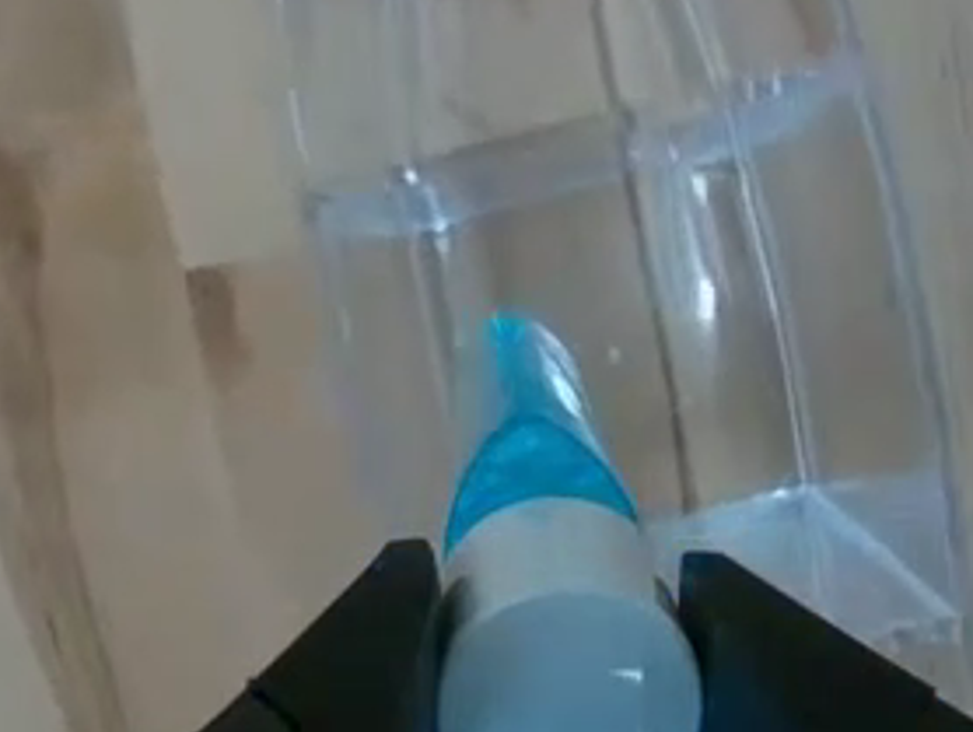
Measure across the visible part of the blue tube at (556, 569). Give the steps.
Real span ≈ 1.9 cm
Edges: (442, 569), (652, 569)
Span in pixels = 652 - 442 = 210 px
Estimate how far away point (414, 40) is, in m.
0.22
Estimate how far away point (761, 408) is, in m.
0.22
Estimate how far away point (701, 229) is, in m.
0.22
